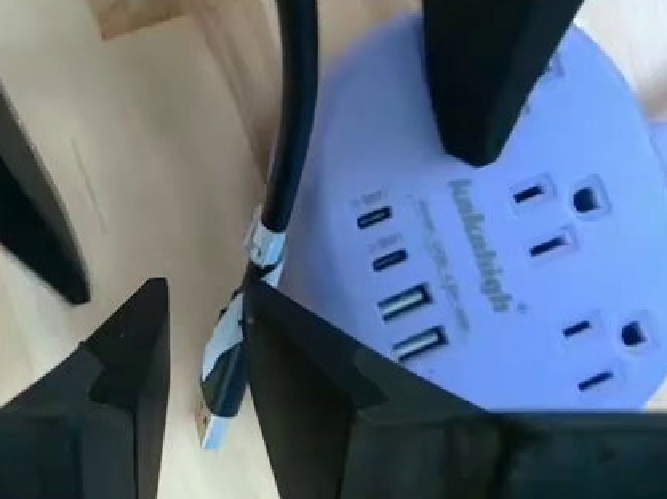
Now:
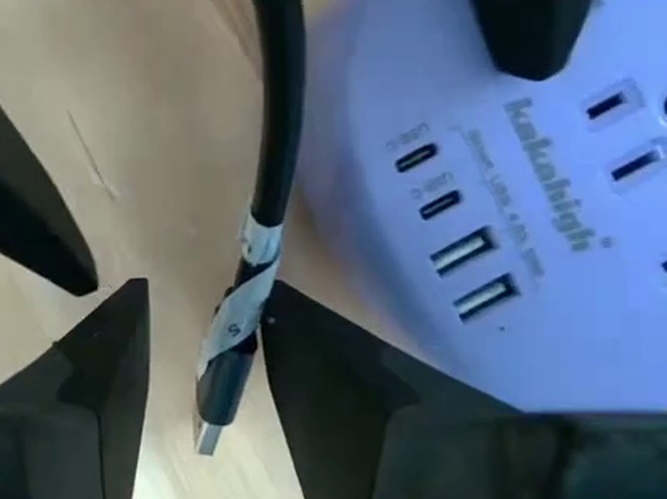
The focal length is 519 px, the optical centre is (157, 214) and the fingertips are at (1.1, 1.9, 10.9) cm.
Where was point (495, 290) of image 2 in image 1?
[428, 338]
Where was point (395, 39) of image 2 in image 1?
[367, 116]
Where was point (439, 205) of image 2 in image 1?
[388, 260]
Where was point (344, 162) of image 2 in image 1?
[315, 212]
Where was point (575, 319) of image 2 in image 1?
[492, 369]
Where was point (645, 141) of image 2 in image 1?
[556, 227]
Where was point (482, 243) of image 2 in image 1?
[421, 297]
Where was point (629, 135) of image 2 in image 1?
[545, 220]
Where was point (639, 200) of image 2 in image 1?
[551, 274]
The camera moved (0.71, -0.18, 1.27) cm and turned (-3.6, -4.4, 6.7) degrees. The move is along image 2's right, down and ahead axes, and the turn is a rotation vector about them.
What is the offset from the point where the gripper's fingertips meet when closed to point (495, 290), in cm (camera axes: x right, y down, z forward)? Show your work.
In image 1: (428, 338)
Lens distortion: small
Corrected for the turn = (428, 338) rotated by (3.6, 4.4, -6.7) degrees = (489, 273)
Parallax in y = 273 − 290 = -17 px
Pixels from centre = 273 − 214 = 59 px
Depth = (focal length × move down − pixels from centre × move ahead) ÷ parallax = (519 × (-0.18) − 59 × 1.27) ÷ (-17) = (-93.42 − 74.93) ÷ (-17) = -168.35 ÷ (-17) = 9.9 cm
Right of the camera = (x − centre x) × depth ÷ focal length = (495 − 157) × 9.9 ÷ 519 = 6.4 cm
Down from the camera = (y − centre y) × depth ÷ focal length = (290 − 214) × 9.9 ÷ 519 = 1.4 cm
Offset = (right, down, depth) − fingertips = (6.4, 1.4, 9.9) − (1.1, 1.9, 10.9) = (5.3, -0.5, -1.0) cm
Is that point where the fingertips would close? no
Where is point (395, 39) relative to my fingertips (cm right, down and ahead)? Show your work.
In image 1: (367, 116)
Lens distortion: small, but the point shifts too little to triangulate reliably
Depth by eye ≈ 10.1 cm
Right of the camera = (x − centre x) × depth ÷ focal length = (395 − 157) × 10.1 ÷ 519 = 4.6 cm
Down from the camera = (y − centre y) × depth ÷ focal length = (39 − 214) × 10.1 ÷ 519 = -3.4 cm
Offset = (right, down, depth) − fingertips = (4.6, -3.4, 10.1) − (1.1, 1.9, 10.9) = (3.5, -5.3, -0.8) cm
Is that point where the fingertips would close? no
